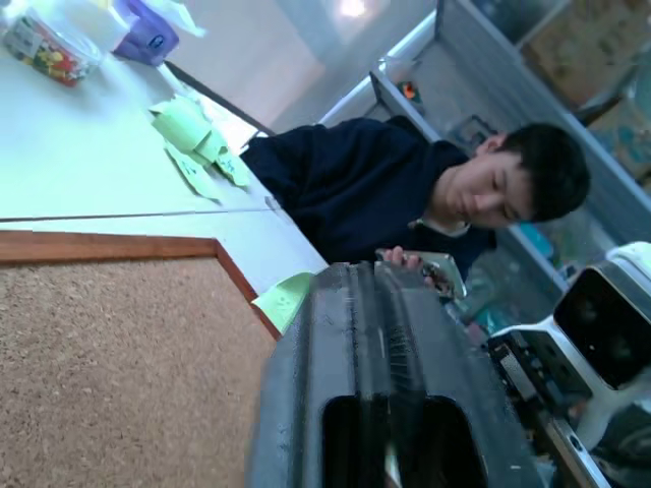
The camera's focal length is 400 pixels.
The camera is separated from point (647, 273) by 7 inches.
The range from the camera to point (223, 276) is 13 inches.
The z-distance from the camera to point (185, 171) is 18 inches.
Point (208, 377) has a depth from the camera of 9 inches.
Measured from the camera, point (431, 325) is 3 inches away.
